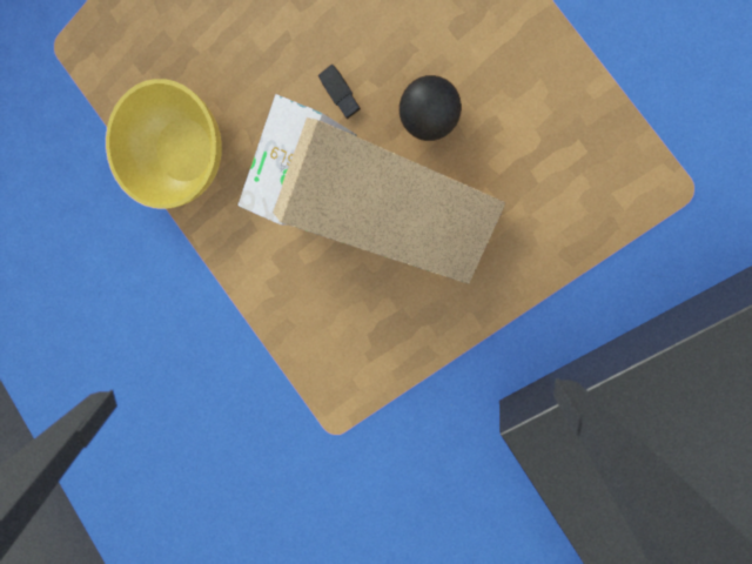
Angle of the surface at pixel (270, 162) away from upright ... 90°
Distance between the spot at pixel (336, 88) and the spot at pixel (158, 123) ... 144 mm
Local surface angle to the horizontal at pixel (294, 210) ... 37°
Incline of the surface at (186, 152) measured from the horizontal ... 0°
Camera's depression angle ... 75°
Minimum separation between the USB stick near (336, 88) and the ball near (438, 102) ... 33 mm
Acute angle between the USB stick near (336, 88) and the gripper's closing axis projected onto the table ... 58°
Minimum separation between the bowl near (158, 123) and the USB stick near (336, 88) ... 78 mm
